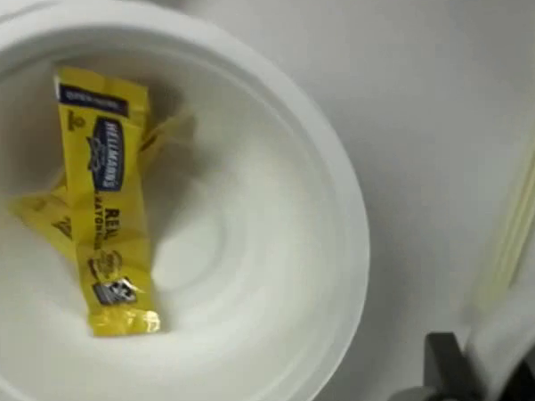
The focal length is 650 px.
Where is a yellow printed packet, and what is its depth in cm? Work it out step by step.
Position in the image: (102, 102)
Endpoints: (66, 203), (142, 198)
Span in pixels = √((142 - 66)² + (203 - 198)²) = 76 px
Actual span ≈ 2.6 cm
Distance = focal length · actual span / span in pixels = 650 · 2.6 / 76 = 22.2 cm
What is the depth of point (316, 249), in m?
0.25
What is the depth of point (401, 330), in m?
0.29
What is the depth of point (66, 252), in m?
0.25
